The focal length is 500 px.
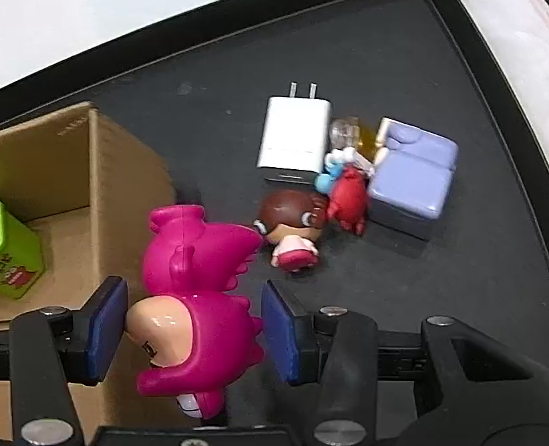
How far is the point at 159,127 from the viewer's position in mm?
298

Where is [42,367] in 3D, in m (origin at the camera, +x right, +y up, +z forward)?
(-0.036, -0.024, 0.072)

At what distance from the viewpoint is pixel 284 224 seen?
0.24 m

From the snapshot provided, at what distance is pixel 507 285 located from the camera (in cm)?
23.7

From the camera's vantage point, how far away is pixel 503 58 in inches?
10.53

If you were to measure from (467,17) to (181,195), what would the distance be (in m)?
0.19

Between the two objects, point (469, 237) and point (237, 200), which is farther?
point (237, 200)

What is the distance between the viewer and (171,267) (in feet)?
0.41

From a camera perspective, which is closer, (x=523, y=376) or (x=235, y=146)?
(x=523, y=376)

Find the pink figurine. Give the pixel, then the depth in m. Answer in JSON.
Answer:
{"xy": [198, 303], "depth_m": 0.122}

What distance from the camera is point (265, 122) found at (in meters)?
0.29

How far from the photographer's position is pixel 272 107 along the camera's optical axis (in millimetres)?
269

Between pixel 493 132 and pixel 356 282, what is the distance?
0.11 metres

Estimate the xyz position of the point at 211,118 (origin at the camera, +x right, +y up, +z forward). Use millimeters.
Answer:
(-37, 62, 293)

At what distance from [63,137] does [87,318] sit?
143mm

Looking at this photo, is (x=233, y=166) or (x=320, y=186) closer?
(x=320, y=186)

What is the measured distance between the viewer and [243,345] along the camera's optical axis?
4.84 inches
